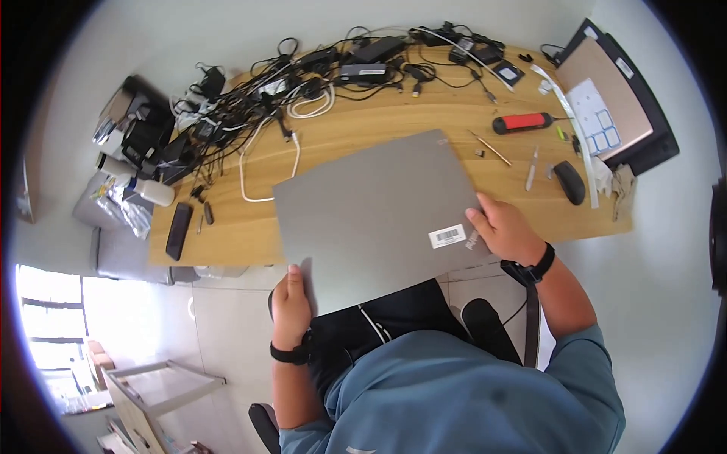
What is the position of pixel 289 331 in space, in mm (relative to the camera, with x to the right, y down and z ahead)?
(-124, 143, 316)

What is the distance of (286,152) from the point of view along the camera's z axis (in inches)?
17.50

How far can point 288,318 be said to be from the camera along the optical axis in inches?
12.50

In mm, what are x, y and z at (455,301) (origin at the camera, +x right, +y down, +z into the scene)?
(390, 303, 1018)

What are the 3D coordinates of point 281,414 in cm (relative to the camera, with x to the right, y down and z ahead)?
(-16.1, 31.9, 30.4)

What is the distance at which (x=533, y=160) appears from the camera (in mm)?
382

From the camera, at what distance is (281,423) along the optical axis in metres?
0.301

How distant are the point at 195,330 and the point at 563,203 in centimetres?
186.0

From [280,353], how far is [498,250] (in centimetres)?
37.1

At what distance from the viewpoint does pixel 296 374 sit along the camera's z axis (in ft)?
1.032

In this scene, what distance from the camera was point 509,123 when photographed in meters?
0.363

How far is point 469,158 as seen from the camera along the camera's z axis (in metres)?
0.398

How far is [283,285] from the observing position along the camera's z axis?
33.8 centimetres

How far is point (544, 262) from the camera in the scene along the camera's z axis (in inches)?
11.25

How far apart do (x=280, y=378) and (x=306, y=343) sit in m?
0.078
